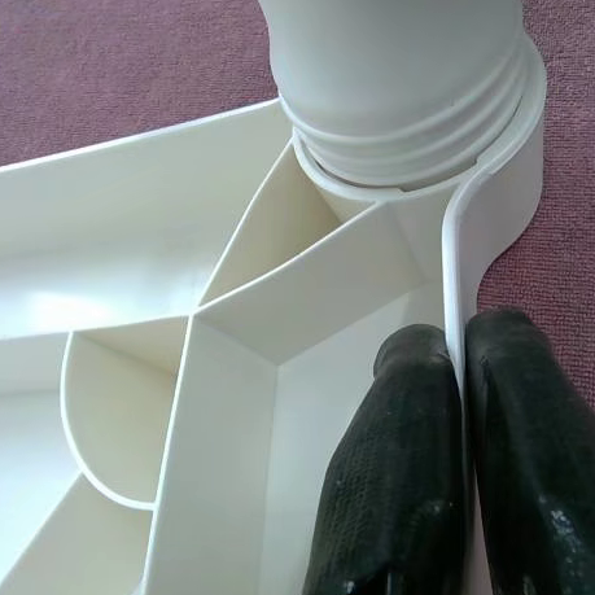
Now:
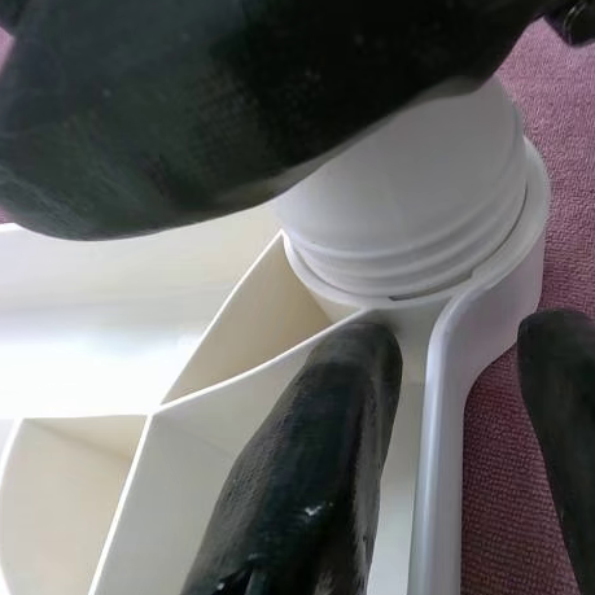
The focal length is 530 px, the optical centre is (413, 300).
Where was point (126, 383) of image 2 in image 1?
[94, 286]
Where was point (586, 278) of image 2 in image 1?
hidden
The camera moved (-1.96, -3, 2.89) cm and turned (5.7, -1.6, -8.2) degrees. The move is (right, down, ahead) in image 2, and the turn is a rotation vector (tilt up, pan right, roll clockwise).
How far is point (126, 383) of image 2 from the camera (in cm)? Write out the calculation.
Same point in image 1: (94, 286)
Lens distortion: small
With the camera's turn undone = (94, 286) rotated by (-5.7, 1.6, 8.2) degrees = (116, 295)
Parallax in y = 295 − 383 = -88 px
Pixels from centre = 295 − 300 = -5 px
Depth = (focal length × move down − pixels from centre × move ahead) ÷ parallax = (530 × (-3) − (-5) × 2.89) ÷ (-88) = (-1590 − (-14.45)) ÷ (-88) = -1575.55 ÷ (-88) = 17.9 cm
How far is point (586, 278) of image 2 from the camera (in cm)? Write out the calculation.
Same point in image 1: hidden, so can't triangulate
Estimated depth ≈ 14.7 cm
